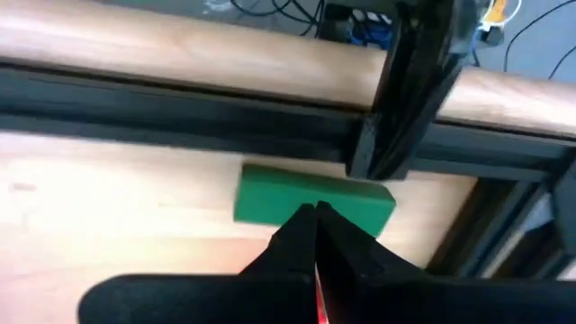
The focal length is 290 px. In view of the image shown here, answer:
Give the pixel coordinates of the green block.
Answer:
(310, 200)

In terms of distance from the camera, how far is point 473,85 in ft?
0.418

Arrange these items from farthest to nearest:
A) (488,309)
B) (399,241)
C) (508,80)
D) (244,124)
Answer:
(399,241)
(508,80)
(244,124)
(488,309)

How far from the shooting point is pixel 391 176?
0.111 meters

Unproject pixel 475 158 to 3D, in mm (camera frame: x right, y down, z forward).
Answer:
(77, -2, 119)

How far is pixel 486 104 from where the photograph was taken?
129 mm

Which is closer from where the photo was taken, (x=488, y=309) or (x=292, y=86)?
(x=488, y=309)

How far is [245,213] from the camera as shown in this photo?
0.430 feet

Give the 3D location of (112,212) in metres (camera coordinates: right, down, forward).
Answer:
(-0.084, 0.023, 0.138)

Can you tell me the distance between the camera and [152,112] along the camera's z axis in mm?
97

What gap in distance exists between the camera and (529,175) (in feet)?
0.414

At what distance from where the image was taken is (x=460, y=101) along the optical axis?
0.127 metres

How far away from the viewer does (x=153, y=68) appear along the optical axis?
0.107 m

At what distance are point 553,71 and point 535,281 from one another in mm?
1240

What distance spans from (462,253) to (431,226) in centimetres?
2.1

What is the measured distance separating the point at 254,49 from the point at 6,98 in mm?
80

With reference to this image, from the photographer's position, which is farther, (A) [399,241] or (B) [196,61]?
(A) [399,241]

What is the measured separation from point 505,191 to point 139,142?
0.159 meters
